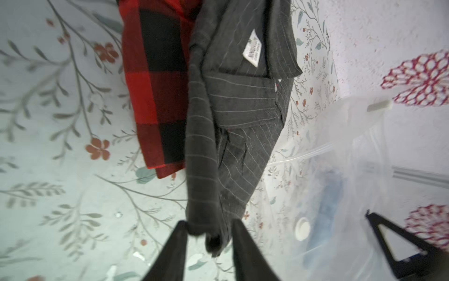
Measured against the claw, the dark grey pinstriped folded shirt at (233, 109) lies right.
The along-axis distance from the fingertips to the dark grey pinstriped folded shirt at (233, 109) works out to 3.9 in.
